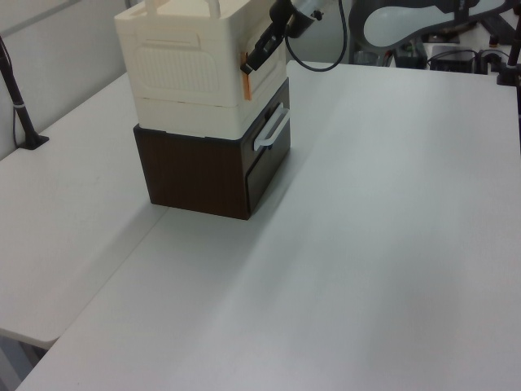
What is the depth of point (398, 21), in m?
0.745
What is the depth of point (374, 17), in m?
0.745
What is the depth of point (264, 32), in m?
0.914
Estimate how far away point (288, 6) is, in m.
0.854
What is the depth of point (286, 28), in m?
0.878
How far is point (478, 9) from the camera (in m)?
0.739
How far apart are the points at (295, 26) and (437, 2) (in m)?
0.245
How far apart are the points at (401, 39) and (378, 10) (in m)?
0.063
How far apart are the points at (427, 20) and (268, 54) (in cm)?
27.8
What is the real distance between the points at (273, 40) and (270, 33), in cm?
1.2
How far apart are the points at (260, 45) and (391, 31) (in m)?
0.238
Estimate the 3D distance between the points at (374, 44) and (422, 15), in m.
0.080
